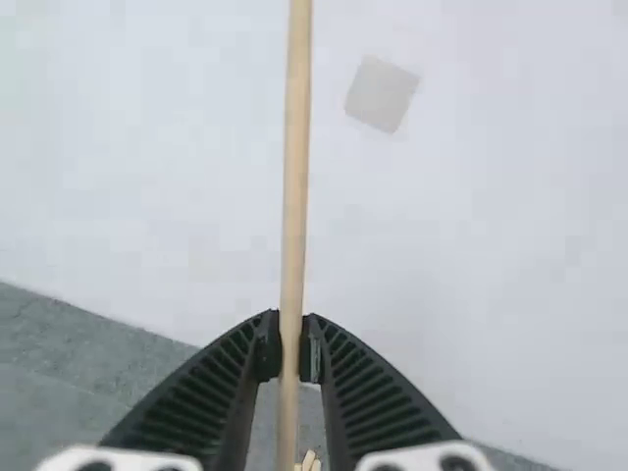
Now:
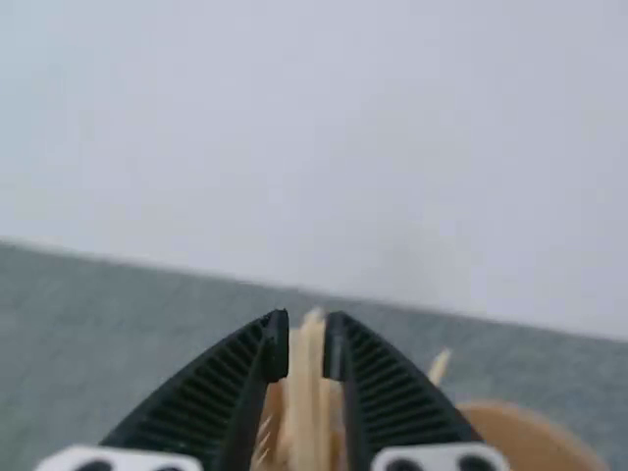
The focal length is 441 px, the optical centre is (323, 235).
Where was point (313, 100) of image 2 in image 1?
[328, 235]
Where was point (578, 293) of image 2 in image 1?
[543, 428]
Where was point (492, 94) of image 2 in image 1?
[475, 253]
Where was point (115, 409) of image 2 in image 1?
out of view
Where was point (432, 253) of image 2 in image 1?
[414, 372]
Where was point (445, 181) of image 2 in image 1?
[431, 314]
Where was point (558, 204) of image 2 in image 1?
[527, 348]
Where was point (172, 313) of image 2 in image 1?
hidden
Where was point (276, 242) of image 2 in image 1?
hidden
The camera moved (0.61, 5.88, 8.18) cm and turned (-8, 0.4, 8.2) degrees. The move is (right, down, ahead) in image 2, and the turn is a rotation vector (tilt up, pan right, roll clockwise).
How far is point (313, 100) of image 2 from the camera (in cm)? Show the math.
Match in image 1: (328, 235)
Lens distortion: small
Corrected for the turn = (328, 235) rotated by (8, -0.4, -8.2) degrees = (320, 173)
Shift in y = 173 − 100 = 73 px
Pixels from centre = 173 − 235 = -62 px
Depth = (focal length × move down − pixels from centre × move ahead) / shift = (441 × 5.88 − (-62) × 8.18) / 73 = (2593.08 − (-507.16)) / 73 = 3100.24 / 73 = 42.5 cm
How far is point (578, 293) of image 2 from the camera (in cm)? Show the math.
Match in image 1: (543, 428)
Lens distortion: small
Corrected for the turn = (543, 428) rotated by (8, -0.4, -8.2) degrees = (549, 327)
Shift in y = 327 − 293 = 34 px
Pixels from centre = 327 − 235 = 92 px
Depth = (focal length × move down − pixels from centre × move ahead) / shift = (441 × 5.88 − 92 × 8.18) / 34 = (2593.08 − 752.56) / 34 = 1840.52 / 34 = 54.1 cm
